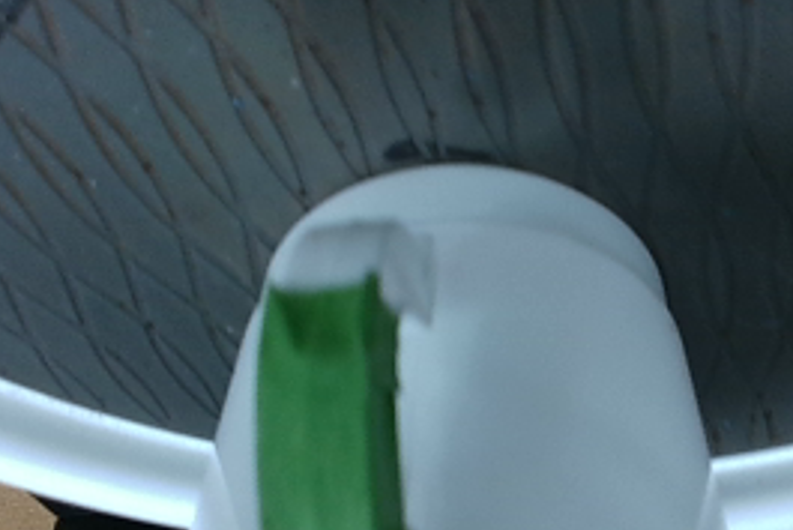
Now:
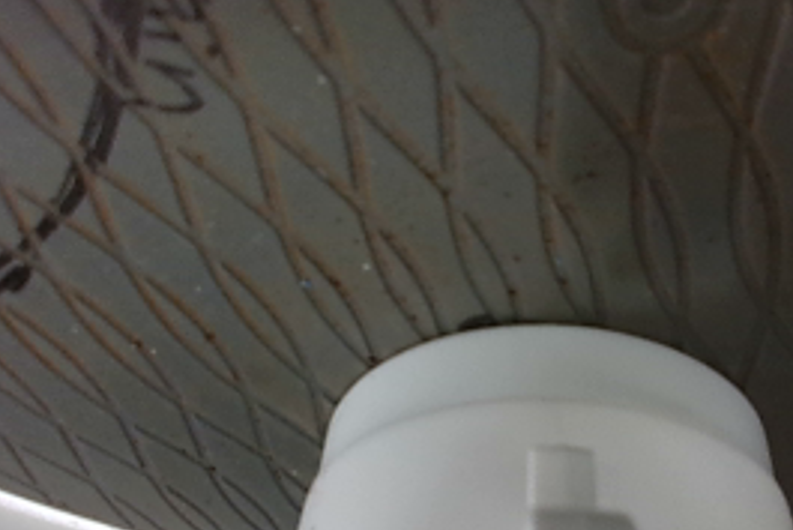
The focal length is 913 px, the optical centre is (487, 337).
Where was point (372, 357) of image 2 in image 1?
[303, 191]
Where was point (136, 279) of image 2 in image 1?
[76, 98]
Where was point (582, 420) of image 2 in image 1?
[495, 228]
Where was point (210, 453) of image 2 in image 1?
[148, 307]
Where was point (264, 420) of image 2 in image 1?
[200, 266]
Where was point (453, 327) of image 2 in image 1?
[380, 158]
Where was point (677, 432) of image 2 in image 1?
[582, 244]
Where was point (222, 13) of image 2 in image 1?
out of view
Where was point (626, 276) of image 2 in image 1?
[534, 94]
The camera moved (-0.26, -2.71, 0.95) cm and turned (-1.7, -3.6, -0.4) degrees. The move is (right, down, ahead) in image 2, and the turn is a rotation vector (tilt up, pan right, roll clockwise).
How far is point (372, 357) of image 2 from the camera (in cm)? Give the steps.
Match in image 1: (303, 191)
Lens distortion: small
Corrected for the turn = (303, 191) rotated by (1.7, 3.6, 0.4) degrees = (362, 164)
Shift in y = 164 − 357 = -193 px
Pixels from centre = 164 − 337 = -173 px
Depth = (focal length × move down − pixels from centre × move ahead) ÷ shift = (913 × (-2.71) − (-173) × 0.95) ÷ (-193) = (-2474.23 − (-164.35)) ÷ (-193) = -2309.88 ÷ (-193) = 12.0 cm
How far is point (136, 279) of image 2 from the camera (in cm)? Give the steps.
Match in image 1: (76, 98)
Lens distortion: small
Corrected for the turn = (76, 98) rotated by (1.7, 3.6, 0.4) degrees = (142, 73)
Shift in y = 73 − 279 = -206 px
Pixels from centre = 73 − 337 = -264 px
Depth = (focal length × move down − pixels from centre × move ahead) ÷ shift = (913 × (-2.71) − (-264) × 0.95) ÷ (-206) = (-2474.23 − (-250.8)) ÷ (-206) = -2223.43 ÷ (-206) = 10.8 cm
